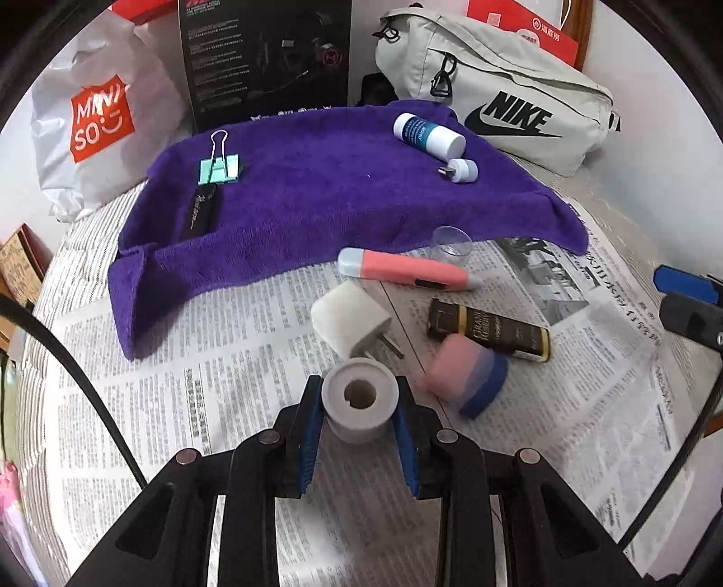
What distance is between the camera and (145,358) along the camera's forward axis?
13.0 cm

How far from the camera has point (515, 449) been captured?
0.11 m

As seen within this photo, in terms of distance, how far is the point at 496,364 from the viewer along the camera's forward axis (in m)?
0.12

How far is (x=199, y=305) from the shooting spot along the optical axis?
0.496ft

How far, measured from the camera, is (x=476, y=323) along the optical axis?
0.458ft

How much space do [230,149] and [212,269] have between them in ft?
0.62

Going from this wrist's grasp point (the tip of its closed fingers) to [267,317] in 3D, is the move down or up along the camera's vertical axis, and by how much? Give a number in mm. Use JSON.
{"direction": "up", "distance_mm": 32}

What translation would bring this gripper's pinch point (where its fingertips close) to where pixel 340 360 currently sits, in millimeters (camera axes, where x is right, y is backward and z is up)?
(-8, -7, 11)

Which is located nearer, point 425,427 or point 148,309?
point 425,427

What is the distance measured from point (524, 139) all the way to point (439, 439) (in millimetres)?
389

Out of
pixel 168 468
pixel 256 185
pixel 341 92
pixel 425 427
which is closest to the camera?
pixel 168 468

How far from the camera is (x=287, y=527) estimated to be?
9.0 cm

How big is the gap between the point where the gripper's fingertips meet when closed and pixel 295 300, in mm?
60

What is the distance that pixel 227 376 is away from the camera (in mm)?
129

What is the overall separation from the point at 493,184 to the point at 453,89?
0.15 metres

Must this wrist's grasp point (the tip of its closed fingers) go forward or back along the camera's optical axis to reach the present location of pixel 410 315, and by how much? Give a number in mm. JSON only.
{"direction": "forward", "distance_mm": 22}

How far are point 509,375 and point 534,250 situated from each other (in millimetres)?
120

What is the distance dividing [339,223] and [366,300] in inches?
1.91

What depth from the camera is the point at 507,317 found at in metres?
0.14

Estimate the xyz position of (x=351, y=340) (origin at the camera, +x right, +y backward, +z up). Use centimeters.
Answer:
(-0.2, -11.8, -1.1)

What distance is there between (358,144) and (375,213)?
171 mm

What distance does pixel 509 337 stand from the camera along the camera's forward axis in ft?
0.45

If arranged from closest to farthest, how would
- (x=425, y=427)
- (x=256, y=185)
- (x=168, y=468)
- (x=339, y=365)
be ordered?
(x=168, y=468)
(x=425, y=427)
(x=339, y=365)
(x=256, y=185)

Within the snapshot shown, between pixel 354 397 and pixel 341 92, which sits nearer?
pixel 354 397

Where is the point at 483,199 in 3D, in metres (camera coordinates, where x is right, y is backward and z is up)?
(0.084, -0.159, 0.076)

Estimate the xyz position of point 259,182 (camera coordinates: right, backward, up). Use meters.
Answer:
(-0.086, -0.216, 0.116)

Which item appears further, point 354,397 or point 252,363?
point 252,363
